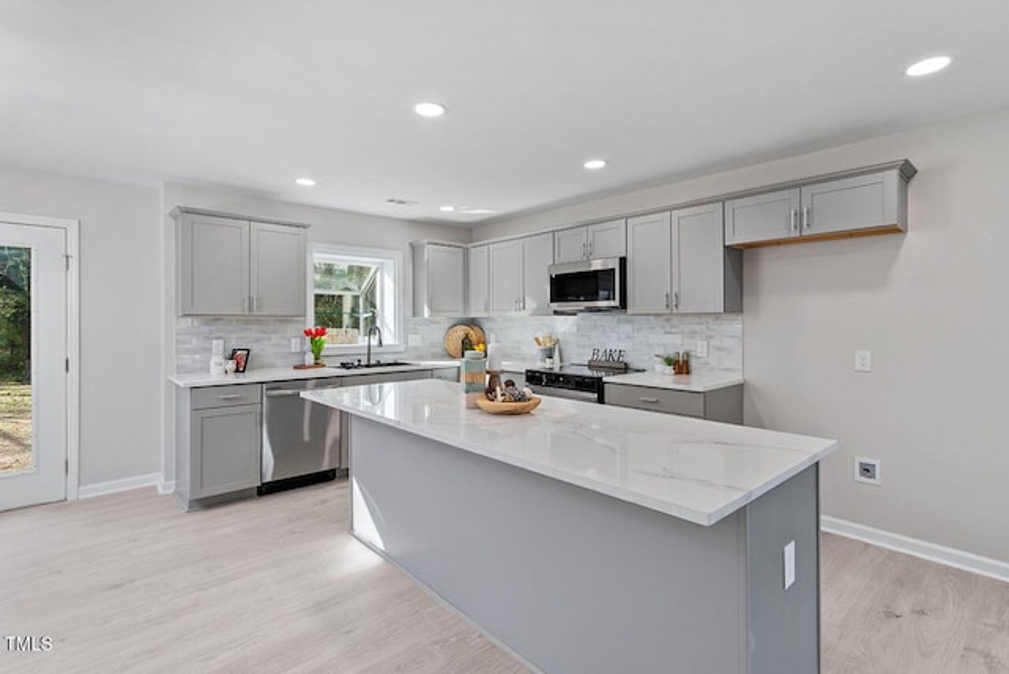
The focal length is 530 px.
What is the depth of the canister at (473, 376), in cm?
255.3
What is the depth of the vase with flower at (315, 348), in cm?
461.7
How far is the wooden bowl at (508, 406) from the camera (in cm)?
227.1
